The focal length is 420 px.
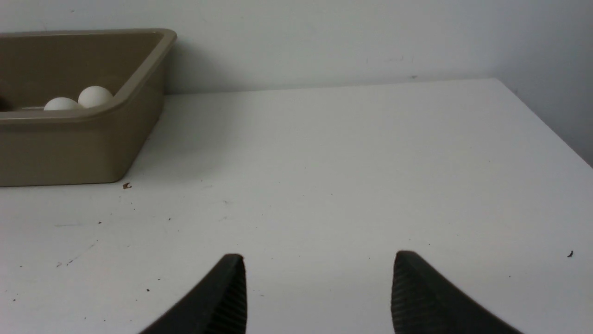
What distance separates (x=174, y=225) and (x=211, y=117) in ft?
0.644

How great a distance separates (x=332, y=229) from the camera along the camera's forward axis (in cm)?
35.3

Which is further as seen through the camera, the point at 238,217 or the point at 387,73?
the point at 387,73

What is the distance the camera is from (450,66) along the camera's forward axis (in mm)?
590

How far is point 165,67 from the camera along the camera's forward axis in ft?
1.696

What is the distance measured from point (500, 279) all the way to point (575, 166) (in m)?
0.189

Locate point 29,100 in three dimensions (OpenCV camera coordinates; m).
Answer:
(-0.356, -0.096, 0.544)

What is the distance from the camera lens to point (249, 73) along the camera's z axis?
0.577 metres

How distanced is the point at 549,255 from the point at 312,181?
0.679ft

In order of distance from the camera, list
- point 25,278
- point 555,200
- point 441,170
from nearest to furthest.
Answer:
point 25,278 < point 555,200 < point 441,170

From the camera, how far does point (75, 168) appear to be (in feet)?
1.290

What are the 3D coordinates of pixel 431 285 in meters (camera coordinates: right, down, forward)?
(0.028, 0.024, 0.093)

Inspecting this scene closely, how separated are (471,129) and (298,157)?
0.672 feet

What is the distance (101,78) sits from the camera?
53.3cm

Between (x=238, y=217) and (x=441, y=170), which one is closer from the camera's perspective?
(x=238, y=217)

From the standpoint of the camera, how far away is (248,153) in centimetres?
45.3

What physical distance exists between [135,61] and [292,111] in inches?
8.01

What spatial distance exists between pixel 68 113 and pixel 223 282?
11.99 inches

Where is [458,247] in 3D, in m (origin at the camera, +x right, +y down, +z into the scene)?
(0.120, 0.058, 0.333)

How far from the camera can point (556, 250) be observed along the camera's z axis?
32.9cm

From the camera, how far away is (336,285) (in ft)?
1.003

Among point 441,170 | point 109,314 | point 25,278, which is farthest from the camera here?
point 441,170
